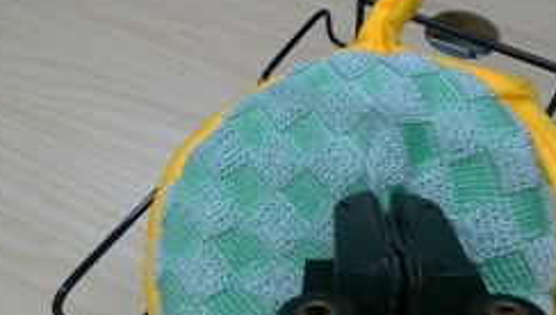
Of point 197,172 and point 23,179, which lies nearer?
point 197,172

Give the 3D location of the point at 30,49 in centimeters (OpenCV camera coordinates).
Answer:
(-16.2, -7.0, 35.7)

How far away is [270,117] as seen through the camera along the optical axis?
0.151m

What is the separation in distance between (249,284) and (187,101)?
205 mm

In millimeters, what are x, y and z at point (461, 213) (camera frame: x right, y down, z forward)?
(43, 13, 112)

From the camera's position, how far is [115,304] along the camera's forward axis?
23.4 centimetres

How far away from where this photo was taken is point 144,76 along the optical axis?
0.330 m

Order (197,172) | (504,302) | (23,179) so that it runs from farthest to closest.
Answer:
1. (23,179)
2. (197,172)
3. (504,302)

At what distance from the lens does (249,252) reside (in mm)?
129

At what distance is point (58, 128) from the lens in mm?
308

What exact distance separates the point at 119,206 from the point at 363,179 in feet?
0.590

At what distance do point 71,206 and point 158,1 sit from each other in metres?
0.176

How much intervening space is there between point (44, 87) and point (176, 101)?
86mm

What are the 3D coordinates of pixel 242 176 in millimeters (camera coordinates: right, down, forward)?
(-10, 6, 144)

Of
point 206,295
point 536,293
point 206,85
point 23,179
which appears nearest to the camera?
point 536,293

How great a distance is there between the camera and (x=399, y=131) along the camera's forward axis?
12.6 cm

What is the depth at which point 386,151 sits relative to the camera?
0.121 m

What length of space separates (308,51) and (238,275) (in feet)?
0.750

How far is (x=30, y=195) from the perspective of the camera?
0.918 ft

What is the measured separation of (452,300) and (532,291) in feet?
0.133

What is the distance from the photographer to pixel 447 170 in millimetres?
118

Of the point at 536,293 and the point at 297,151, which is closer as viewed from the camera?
the point at 536,293

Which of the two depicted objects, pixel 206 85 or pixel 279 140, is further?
pixel 206 85
